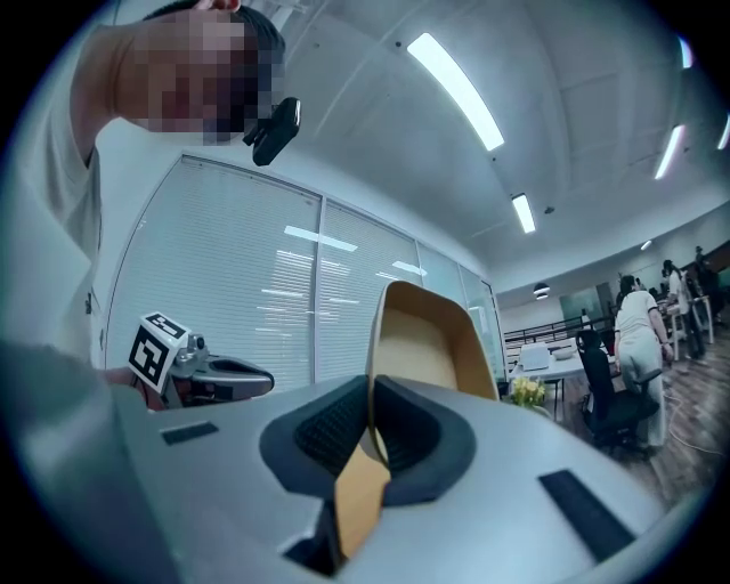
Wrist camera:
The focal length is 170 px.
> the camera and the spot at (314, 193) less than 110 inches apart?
Yes
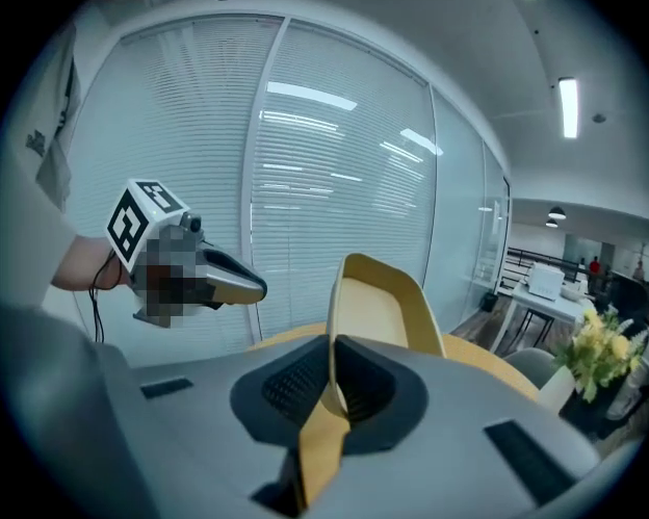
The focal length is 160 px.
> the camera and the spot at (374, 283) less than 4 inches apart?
No
